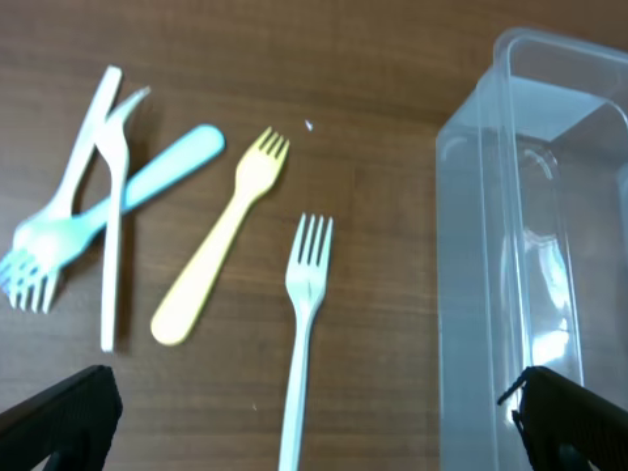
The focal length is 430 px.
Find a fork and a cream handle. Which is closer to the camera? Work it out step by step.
Fork: at (261, 164), depth ≈ 29.1 cm
Cream handle: at (179, 308), depth ≈ 25.6 cm
Depths: 25.6 < 29.1
Closer to the camera: cream handle
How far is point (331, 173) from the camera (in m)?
0.308
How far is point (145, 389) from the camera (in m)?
0.242
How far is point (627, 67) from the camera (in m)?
0.268
